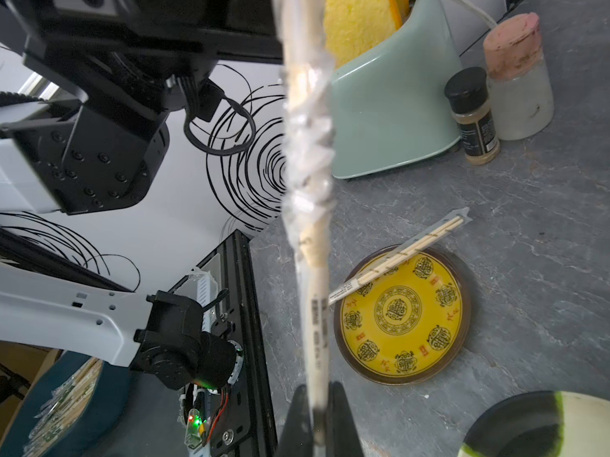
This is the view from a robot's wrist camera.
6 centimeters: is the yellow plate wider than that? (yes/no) Yes
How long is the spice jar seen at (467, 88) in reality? 10.8 centimeters
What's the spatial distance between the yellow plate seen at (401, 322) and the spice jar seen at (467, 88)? 24.0 centimeters
